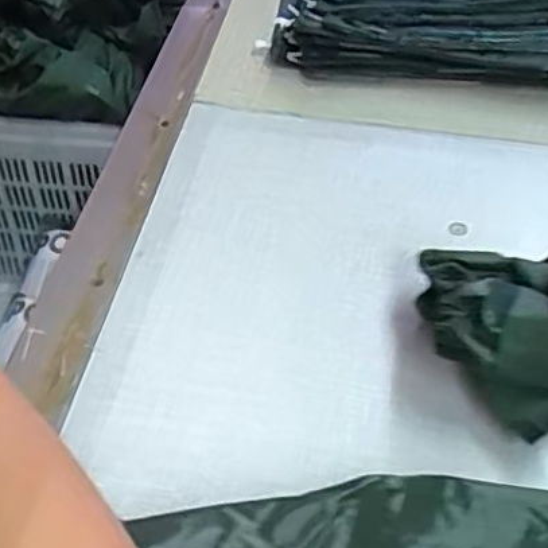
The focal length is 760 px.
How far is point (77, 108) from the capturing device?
1263mm

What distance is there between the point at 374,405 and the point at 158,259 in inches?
7.51

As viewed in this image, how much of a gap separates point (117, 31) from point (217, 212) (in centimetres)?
87.4

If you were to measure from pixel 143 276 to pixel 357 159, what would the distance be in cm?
21.0

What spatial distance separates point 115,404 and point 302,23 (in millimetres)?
403

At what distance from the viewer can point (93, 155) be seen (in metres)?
1.298

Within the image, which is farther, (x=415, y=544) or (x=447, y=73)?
(x=447, y=73)

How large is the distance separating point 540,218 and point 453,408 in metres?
0.195

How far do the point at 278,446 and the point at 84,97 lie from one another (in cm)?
93.8

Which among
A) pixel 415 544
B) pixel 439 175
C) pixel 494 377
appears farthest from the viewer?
pixel 439 175

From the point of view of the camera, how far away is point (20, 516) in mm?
249

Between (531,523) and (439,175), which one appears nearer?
(531,523)

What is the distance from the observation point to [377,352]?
498 millimetres

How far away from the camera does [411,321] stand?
0.512m

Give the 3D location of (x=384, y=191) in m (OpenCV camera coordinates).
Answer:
(0.089, -0.066, 0.603)

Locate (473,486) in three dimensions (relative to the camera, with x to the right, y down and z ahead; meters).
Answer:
(0.108, 0.115, 0.413)

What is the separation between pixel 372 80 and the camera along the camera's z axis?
69.8 centimetres

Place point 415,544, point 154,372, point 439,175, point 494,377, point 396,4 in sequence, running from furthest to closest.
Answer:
point 396,4 → point 439,175 → point 154,372 → point 494,377 → point 415,544

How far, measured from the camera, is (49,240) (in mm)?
1333

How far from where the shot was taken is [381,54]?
0.692 metres

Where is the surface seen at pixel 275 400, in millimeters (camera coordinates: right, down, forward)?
(1, 78, 474)

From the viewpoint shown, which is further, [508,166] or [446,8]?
[446,8]

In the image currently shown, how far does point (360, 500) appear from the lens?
388 millimetres
